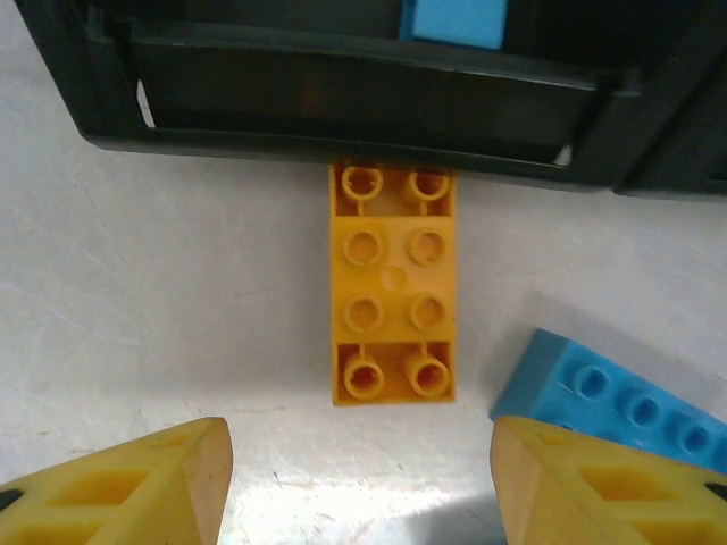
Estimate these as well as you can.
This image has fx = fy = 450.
**Question:** right shift needed to reach the blue lego @ (x=619, y=397)?
**Answer:** Yes.

**Question:** Is the gripper pointing at the yellow lego @ (x=393, y=284) tightly enough, meaning within 5 cm?
**Answer:** Yes.

**Question:** Distance from the jaw tips to the blue lego @ (x=619, y=397) along the approach axis?
**Answer:** ~2.2 cm.

**Question:** Would the gripper still be short of the yellow lego @ (x=393, y=284) after advancing 2 cm in the direction it points?
**Answer:** Yes.

